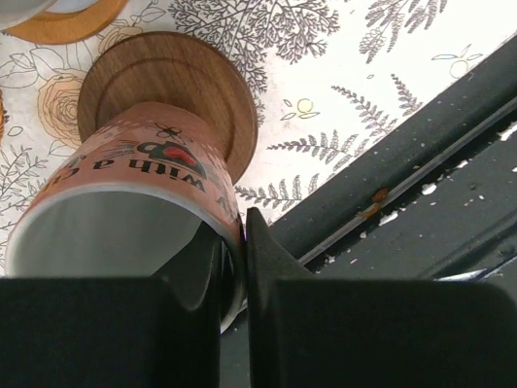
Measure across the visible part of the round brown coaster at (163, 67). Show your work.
Real span ≈ 8.4 cm
Edges: (88, 75), (255, 121)
Apparent span = √((255 − 88)² + (121 − 75)²) = 173 px
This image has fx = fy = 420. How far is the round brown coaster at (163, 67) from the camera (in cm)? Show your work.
Depth = focal length × real span / apparent span = 420 × 8.4 / 173 = 20.4 cm
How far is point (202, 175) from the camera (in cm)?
12.7
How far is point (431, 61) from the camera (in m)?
0.194
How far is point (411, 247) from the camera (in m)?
0.225
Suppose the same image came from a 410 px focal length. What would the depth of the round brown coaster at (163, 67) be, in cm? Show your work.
Depth = focal length × real span / apparent span = 410 × 8.4 / 173 = 19.9 cm
